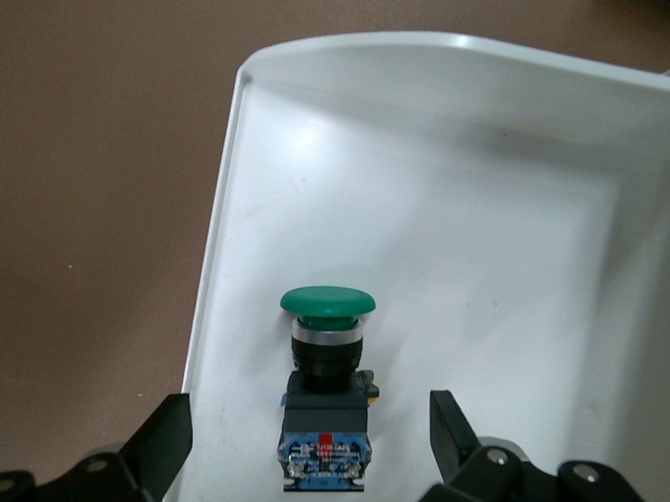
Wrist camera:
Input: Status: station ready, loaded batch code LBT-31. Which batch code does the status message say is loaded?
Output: The loaded batch code is LBT-31.
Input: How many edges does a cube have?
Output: A cube has twelve edges.
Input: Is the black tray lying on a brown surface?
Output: The tray is on a brown surface, but it is white, not black.
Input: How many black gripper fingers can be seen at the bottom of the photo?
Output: Two fingers
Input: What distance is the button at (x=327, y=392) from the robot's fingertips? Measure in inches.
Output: 0.4 inches.
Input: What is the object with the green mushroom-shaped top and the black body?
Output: It is an electrical push button.
